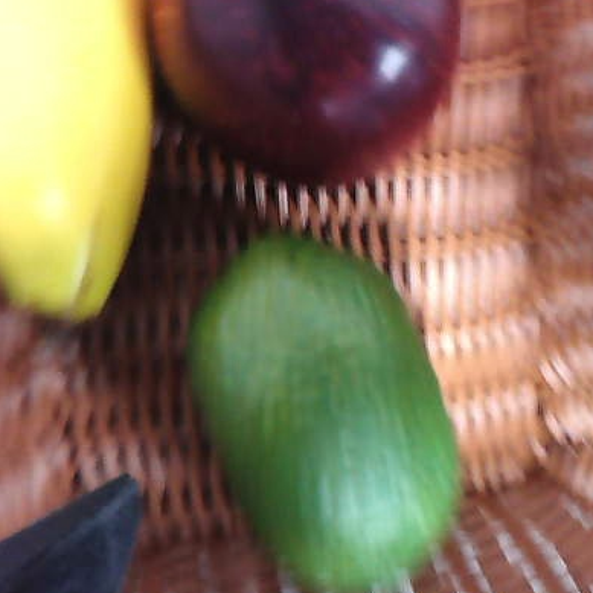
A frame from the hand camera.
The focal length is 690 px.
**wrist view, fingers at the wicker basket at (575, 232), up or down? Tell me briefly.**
Looks like up.

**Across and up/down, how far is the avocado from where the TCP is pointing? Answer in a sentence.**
Translate 0.02 meters left and 0.01 meters up.

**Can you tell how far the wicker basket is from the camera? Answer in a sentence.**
The wicker basket sits about 0.19 meters away.

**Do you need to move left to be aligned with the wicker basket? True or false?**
False.

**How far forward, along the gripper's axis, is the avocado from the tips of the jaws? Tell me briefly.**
Something like 0.02 meters.

